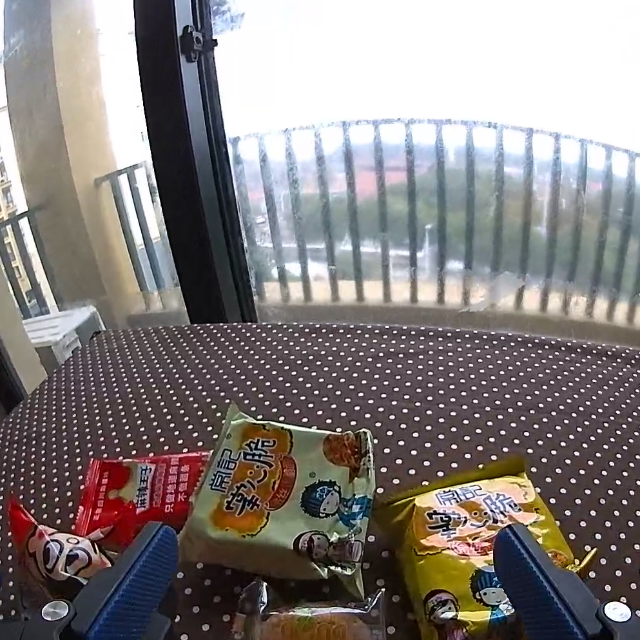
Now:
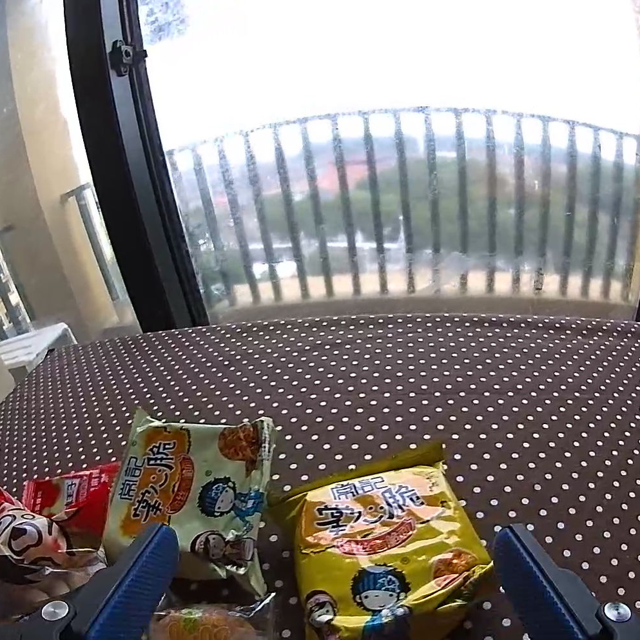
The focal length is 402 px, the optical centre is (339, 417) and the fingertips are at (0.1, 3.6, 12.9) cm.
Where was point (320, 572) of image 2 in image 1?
[438, 572]
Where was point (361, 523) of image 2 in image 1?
[469, 527]
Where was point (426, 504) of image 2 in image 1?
[523, 511]
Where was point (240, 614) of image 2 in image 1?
[356, 611]
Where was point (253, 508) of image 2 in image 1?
[361, 513]
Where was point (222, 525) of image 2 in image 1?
[327, 526]
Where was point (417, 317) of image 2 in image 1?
[466, 332]
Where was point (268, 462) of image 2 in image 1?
[373, 471]
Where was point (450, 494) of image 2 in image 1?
[541, 502]
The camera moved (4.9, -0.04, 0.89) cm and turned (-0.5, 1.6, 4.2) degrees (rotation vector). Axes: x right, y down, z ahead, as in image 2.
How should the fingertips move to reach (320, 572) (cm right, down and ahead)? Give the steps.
Match in image 1: (438, 572)
Lens distortion: too large to triangulate
Depth by eye ≈ 14.1 cm
Right of the camera ≈ -0.7 cm
Down from the camera ≈ 5.7 cm
From the fingertips = (right, down, depth) - fingertips = (-0.7, 5.7, 14.1) - (0.1, 3.6, 12.9) = (-0.8, 2.1, 1.2) cm
Between the fingers? no
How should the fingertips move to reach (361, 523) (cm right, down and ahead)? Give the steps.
Match in image 1: (469, 527)
Lens distortion: too large to triangulate
Depth by eye ≈ 15.7 cm
Right of the camera = (x - centre x) * depth / focal length = (361 - 339) * 15.7 / 402 = 0.9 cm
Down from the camera = (y - centre y) * depth / focal length = (523 - 417) * 15.7 / 402 = 4.1 cm
From the fingertips = (right, down, depth) - fingertips = (0.9, 4.1, 15.7) - (0.1, 3.6, 12.9) = (0.8, 0.5, 2.8) cm
Between the fingers? no
